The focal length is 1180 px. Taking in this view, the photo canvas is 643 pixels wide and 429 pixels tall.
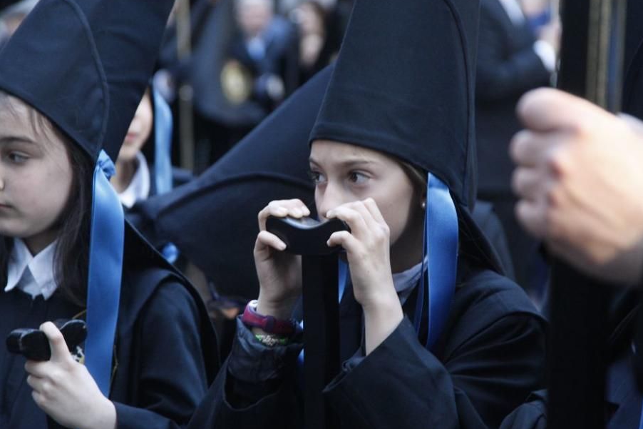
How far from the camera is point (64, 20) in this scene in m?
3.07

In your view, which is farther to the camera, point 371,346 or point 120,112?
point 120,112

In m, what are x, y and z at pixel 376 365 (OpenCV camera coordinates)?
(0.11, 0.29, 2.29)

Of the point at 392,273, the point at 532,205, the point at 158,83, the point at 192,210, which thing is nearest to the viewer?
the point at 532,205

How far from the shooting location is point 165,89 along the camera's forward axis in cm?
1135

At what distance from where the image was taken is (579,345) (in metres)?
1.43

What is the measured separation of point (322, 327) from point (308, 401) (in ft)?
0.53

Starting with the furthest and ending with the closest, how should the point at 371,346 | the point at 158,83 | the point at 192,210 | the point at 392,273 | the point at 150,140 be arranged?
the point at 158,83, the point at 150,140, the point at 192,210, the point at 392,273, the point at 371,346

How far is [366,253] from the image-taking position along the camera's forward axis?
2.31 m

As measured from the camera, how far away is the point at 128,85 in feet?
10.3

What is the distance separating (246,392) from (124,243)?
65 cm

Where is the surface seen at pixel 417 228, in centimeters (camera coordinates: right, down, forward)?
(23, 3, 283)

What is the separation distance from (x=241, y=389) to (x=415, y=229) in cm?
59

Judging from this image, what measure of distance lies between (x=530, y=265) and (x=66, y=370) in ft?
15.4

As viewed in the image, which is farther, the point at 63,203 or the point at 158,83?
the point at 158,83

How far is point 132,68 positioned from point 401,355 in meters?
1.25

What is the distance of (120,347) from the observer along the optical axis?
288cm

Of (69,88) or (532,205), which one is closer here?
(532,205)

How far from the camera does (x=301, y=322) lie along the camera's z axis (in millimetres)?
2687

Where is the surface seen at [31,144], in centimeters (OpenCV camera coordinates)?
(-72, -17, 297)

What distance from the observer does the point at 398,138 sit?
8.79ft

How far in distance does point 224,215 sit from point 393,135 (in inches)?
37.1

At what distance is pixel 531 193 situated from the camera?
55.4 inches
